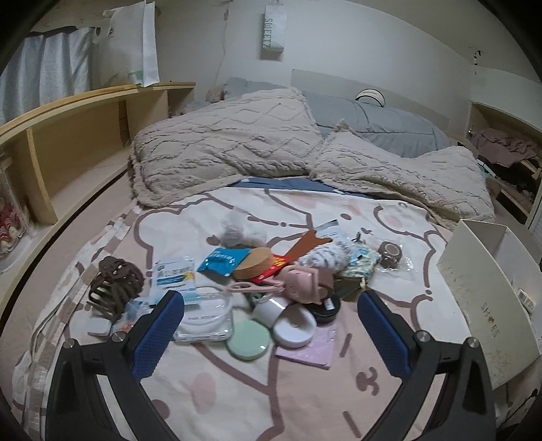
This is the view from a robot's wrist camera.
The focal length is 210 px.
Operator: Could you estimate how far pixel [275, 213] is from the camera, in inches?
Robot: The camera is 17.0 inches from pixel [275, 213].
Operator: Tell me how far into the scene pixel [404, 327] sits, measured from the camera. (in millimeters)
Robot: It's about 68 millimeters away.
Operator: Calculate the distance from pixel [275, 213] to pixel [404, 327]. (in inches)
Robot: Somewhere around 14.7 inches.
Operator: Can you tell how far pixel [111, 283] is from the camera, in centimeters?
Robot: Somewhere near 18.6 centimeters.
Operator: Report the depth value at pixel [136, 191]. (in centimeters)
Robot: 38.6 centimeters.
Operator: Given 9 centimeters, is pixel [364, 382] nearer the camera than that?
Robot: No
